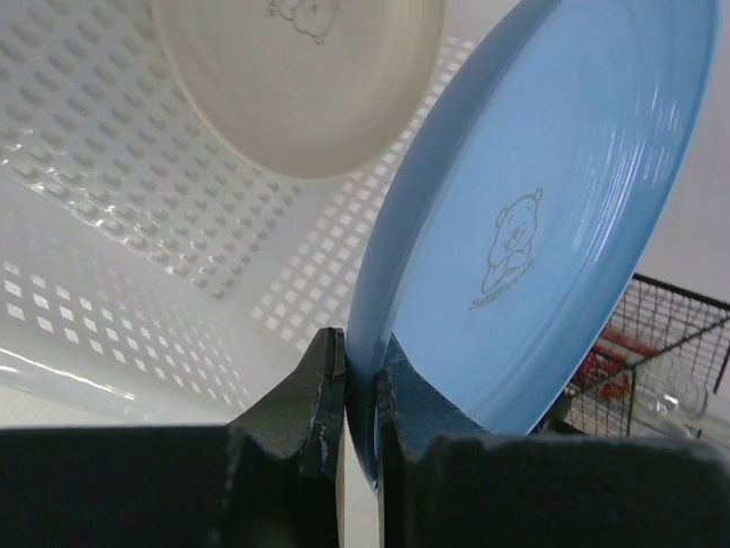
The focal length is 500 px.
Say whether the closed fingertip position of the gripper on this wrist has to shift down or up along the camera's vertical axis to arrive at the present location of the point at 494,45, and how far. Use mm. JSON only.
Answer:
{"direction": "up", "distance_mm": 67}

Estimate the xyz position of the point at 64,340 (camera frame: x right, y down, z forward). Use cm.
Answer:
(-10.6, 2.4, 17.2)

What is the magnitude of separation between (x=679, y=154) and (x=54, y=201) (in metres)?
0.29

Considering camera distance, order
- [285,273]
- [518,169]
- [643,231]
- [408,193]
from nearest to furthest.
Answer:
[408,193]
[518,169]
[643,231]
[285,273]

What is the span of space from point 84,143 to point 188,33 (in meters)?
0.08

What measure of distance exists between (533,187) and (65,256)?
209mm

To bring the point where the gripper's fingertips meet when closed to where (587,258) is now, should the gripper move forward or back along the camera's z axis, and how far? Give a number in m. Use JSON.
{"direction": "forward", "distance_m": 0.070}

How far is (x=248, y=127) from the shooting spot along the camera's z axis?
286 mm

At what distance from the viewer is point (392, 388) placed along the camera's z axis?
9.3cm

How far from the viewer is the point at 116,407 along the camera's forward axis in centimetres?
18.3

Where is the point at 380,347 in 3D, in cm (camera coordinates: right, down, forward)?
(0.3, 1.5, 10.2)

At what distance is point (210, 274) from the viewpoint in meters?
0.32

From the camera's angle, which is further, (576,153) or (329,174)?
(329,174)

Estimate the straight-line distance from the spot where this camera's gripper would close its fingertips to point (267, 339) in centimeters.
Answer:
17.3

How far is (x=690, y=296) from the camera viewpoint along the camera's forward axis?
0.39 m

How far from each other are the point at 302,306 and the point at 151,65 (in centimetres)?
15.8

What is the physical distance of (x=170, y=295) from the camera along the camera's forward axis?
0.954 ft

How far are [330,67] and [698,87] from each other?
209mm

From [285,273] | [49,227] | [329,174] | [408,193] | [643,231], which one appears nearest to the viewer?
[408,193]

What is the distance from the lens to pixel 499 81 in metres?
0.10

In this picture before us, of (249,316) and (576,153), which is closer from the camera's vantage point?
(576,153)

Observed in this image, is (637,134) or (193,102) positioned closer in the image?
(637,134)

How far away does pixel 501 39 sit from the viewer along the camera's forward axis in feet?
0.32

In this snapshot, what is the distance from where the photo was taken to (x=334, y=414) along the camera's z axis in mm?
84

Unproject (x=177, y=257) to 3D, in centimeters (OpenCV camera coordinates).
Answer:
(-11.3, -1.0, 29.6)

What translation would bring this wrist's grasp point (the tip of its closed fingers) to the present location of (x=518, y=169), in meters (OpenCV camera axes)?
(0.049, -0.054, 0.006)

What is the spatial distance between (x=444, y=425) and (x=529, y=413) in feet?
0.54
